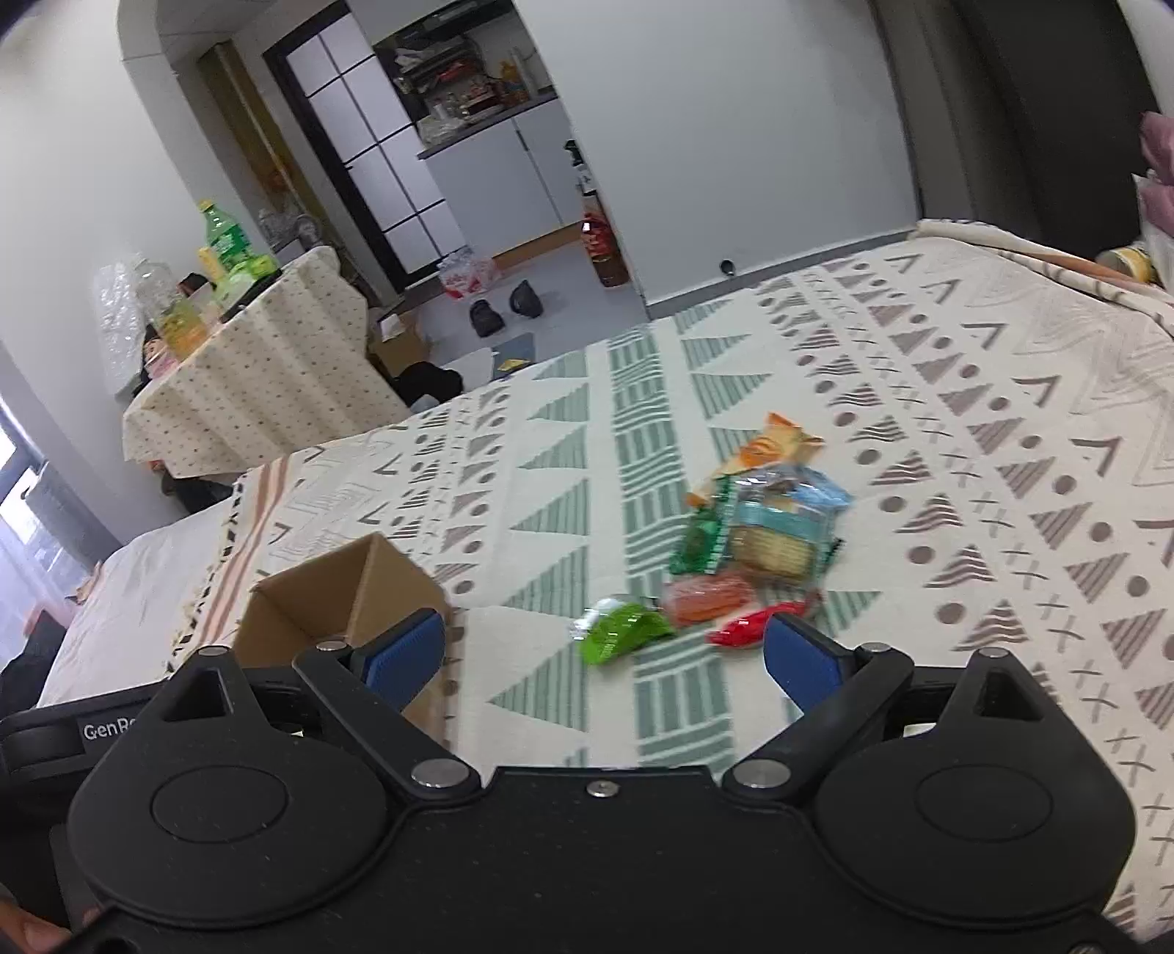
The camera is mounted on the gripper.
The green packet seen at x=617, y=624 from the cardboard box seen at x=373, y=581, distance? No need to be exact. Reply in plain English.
Best guess: 6 inches.
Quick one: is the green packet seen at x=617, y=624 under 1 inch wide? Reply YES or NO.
NO
